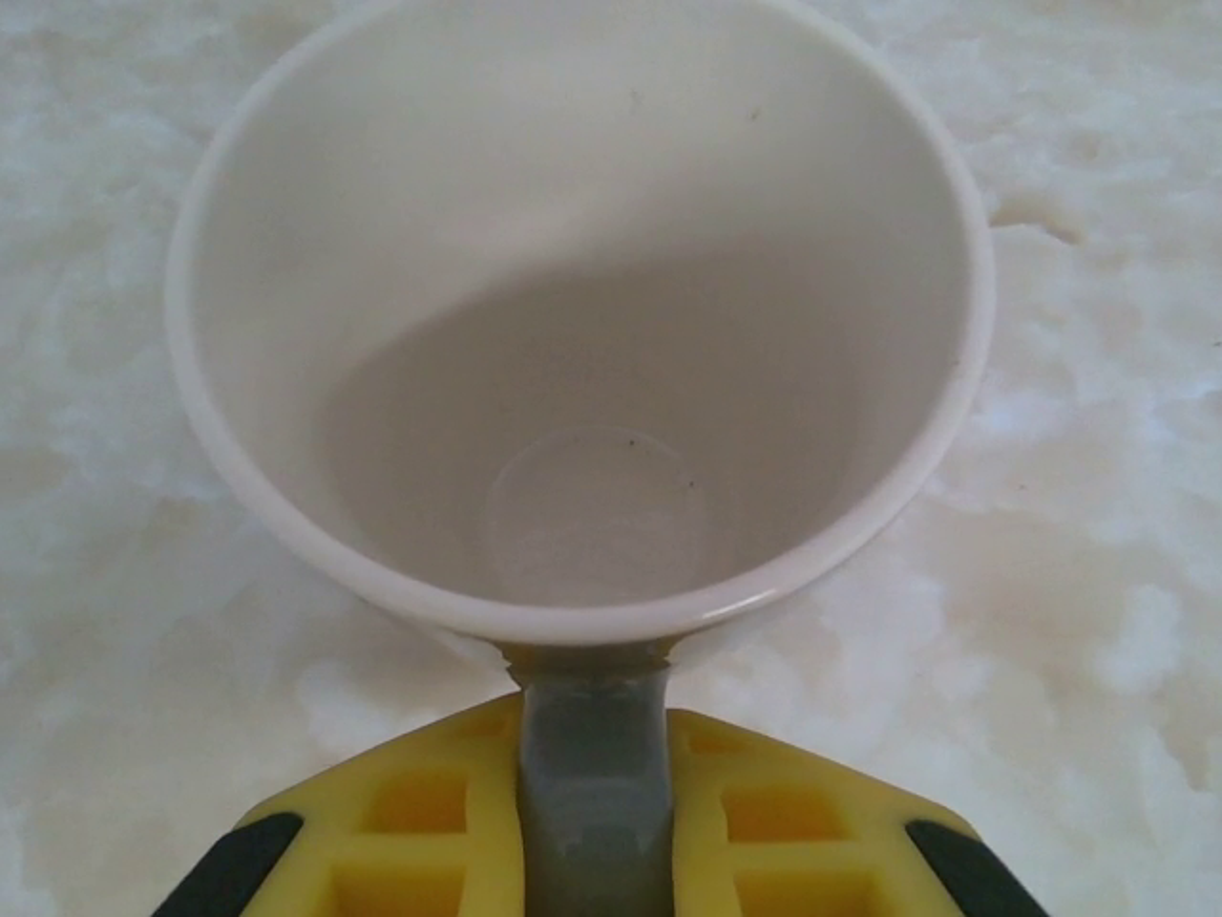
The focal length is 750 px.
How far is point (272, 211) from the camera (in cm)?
8.3
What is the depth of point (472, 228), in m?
0.106
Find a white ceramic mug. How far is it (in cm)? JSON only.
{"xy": [579, 306], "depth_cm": 12.7}
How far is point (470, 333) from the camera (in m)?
0.122
